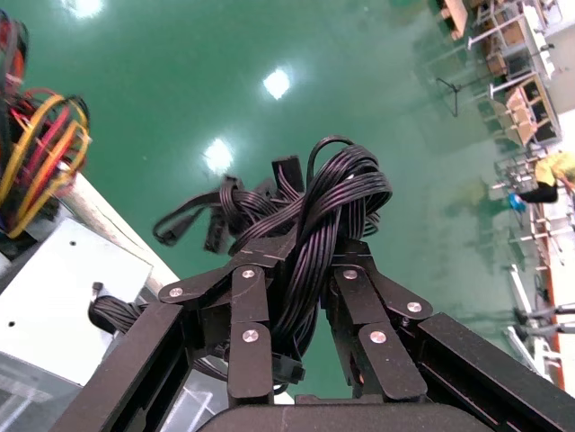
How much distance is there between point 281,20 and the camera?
254.5 cm

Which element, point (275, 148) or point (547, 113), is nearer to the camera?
point (275, 148)

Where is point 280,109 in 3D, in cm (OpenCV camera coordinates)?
(-4.0, -62.4, 230.3)

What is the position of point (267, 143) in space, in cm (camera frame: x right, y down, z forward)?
(-11.0, -39.2, 213.4)

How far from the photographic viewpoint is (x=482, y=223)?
177.44 inches

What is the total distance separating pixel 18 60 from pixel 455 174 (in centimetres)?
451.5

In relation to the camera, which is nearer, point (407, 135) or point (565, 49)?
point (407, 135)

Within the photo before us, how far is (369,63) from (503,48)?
14.258ft

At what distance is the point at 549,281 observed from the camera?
216.60 inches

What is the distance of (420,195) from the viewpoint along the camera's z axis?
11.494 ft

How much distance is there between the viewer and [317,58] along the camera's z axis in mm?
2759

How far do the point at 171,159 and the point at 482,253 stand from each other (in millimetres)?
3802

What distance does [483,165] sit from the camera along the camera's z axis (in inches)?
202.08

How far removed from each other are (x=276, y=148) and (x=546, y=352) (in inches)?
155.66

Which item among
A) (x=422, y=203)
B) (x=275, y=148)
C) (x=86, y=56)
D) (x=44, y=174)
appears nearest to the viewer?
(x=44, y=174)

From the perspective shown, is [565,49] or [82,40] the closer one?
[82,40]

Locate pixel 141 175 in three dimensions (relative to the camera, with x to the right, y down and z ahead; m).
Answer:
(-0.569, -0.156, 1.525)

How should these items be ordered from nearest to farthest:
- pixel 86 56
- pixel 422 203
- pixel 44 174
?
pixel 44 174 < pixel 86 56 < pixel 422 203

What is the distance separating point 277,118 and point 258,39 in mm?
497

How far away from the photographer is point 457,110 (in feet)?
15.96

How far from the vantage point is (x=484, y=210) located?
4.70m

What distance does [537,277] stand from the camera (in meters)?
5.51

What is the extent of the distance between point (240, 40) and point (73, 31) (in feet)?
3.08
